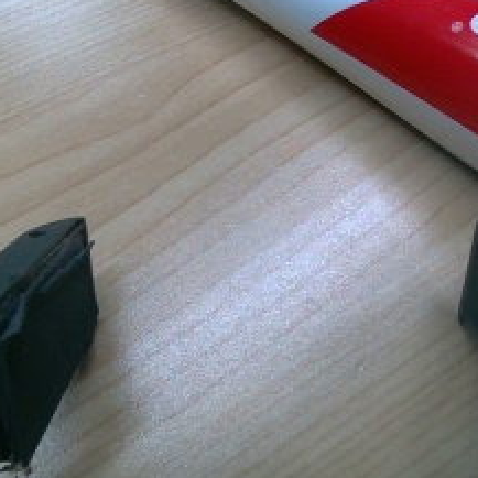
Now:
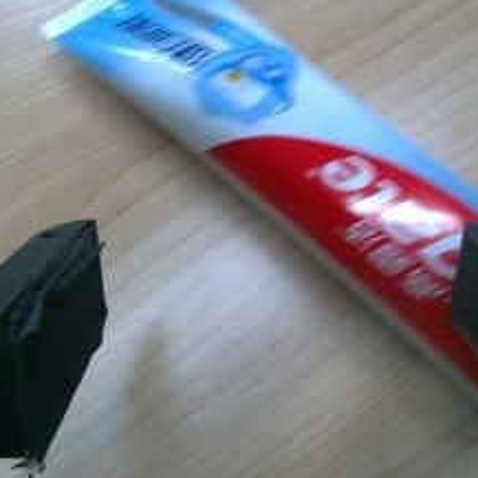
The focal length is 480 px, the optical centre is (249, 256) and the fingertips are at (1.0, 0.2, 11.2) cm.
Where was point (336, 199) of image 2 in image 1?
out of view
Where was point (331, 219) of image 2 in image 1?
out of view
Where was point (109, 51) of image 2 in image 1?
out of view
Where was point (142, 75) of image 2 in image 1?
out of view
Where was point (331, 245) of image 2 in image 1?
out of view
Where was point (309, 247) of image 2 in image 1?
[439, 130]
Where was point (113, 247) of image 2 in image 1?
[190, 149]
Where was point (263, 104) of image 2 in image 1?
out of view
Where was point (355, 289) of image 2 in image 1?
out of view
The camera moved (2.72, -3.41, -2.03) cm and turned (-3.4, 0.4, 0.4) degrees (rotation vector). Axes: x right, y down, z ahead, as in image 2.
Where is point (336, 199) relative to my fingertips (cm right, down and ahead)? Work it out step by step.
Match in image 1: out of view, so can't triangulate
Depth ≈ 11.6 cm
Right of the camera = (x - centre x) × depth / focal length = (336 - 249) × 11.6 / 480 = 2.1 cm
Down from the camera = (y - centre y) × depth / focal length = (199 - 256) × 11.6 / 480 = -1.4 cm
From the fingertips = (right, down, depth) - fingertips = (2.1, -1.4, 11.6) - (1.0, 0.2, 11.2) = (1.1, -1.6, 0.4) cm
Between the fingers? maybe
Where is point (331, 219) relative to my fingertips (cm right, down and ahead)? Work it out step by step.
Match in image 1: out of view, so can't triangulate
Depth ≈ 11.7 cm
Right of the camera = (x - centre x) × depth / focal length = (331 - 249) × 11.7 / 480 = 2.0 cm
Down from the camera = (y - centre y) × depth / focal length = (219 - 256) × 11.7 / 480 = -0.9 cm
From the fingertips = (right, down, depth) - fingertips = (2.0, -0.9, 11.7) - (1.0, 0.2, 11.2) = (1.0, -1.1, 0.5) cm
Between the fingers? maybe
